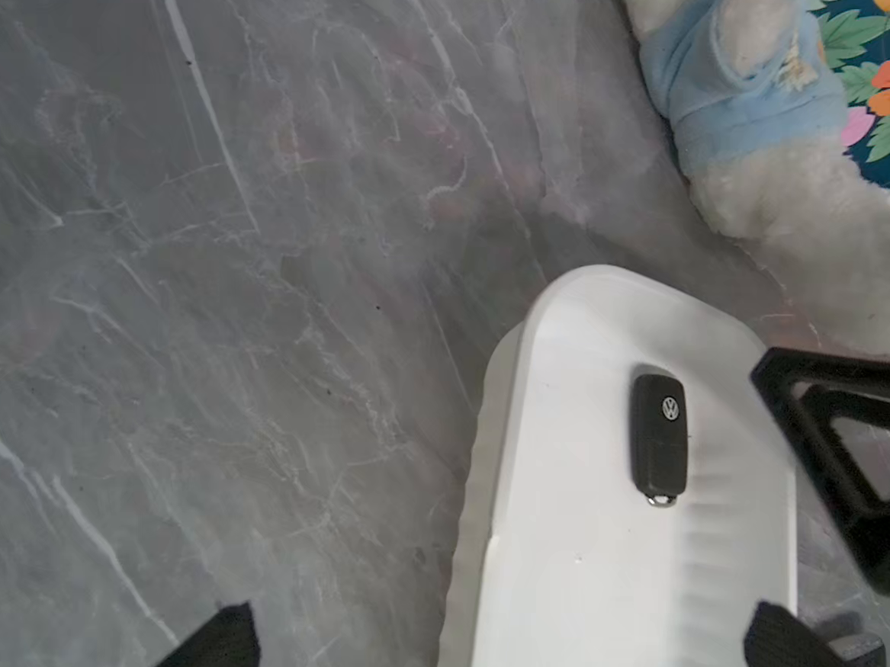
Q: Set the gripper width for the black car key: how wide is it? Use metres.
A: around 0.03m
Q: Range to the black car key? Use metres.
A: around 0.28m
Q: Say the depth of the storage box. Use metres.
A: around 0.26m
